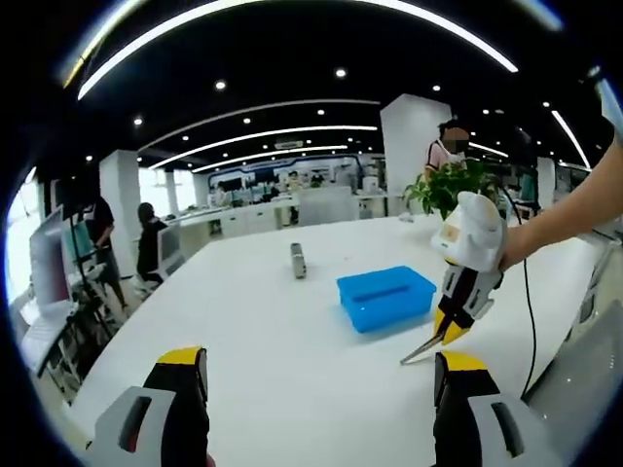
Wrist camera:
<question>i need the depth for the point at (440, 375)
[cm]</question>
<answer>8</answer>
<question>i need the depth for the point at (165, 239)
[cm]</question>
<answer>140</answer>
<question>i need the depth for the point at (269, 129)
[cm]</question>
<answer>404</answer>
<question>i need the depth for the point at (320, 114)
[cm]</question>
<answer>370</answer>
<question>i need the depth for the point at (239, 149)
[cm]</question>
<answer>454</answer>
